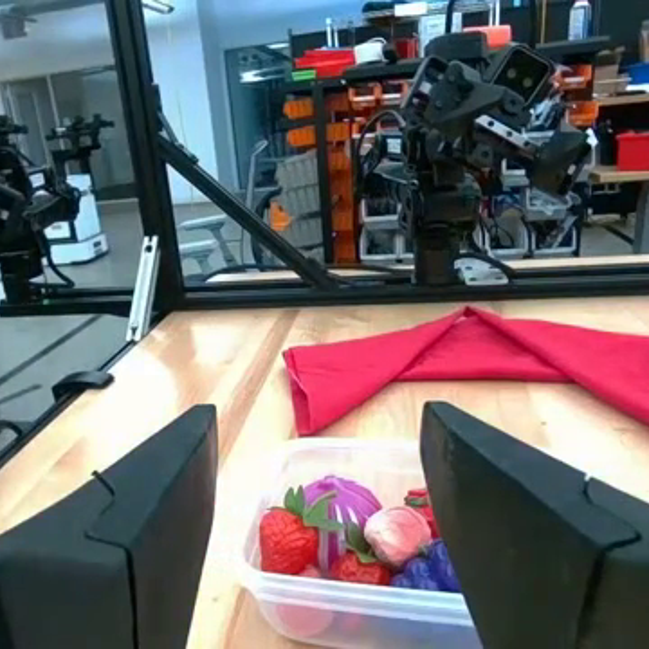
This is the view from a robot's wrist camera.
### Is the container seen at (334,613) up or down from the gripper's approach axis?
In the gripper's frame, the vertical direction toward the container seen at (334,613) is down.

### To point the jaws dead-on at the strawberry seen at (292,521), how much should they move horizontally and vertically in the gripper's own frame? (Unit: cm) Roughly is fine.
Go 1 centimetre to the right and 14 centimetres down.

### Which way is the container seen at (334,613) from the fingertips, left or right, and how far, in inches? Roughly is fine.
Right by 1 inch.

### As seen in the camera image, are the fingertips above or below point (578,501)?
The fingertips appear above point (578,501) in the camera image.

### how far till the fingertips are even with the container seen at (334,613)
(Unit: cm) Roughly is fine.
10 centimetres.

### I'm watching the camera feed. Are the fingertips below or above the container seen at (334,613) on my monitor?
The fingertips appear above the container seen at (334,613) in the picture.

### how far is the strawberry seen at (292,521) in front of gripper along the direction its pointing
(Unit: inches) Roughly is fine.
6 inches.

